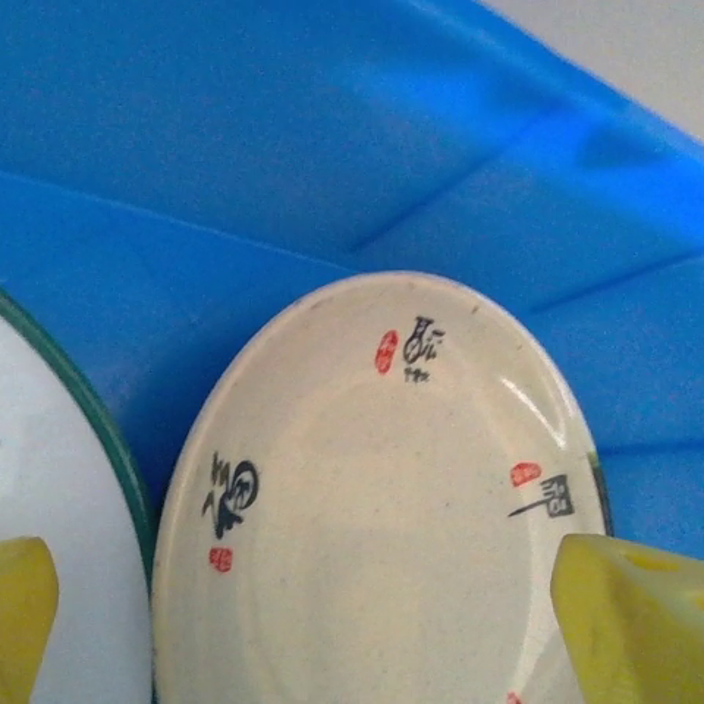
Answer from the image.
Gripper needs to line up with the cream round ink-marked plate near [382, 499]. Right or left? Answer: right
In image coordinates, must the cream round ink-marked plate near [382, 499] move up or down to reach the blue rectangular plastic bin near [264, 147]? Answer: up
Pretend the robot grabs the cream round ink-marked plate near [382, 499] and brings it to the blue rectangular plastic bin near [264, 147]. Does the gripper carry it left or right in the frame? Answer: left
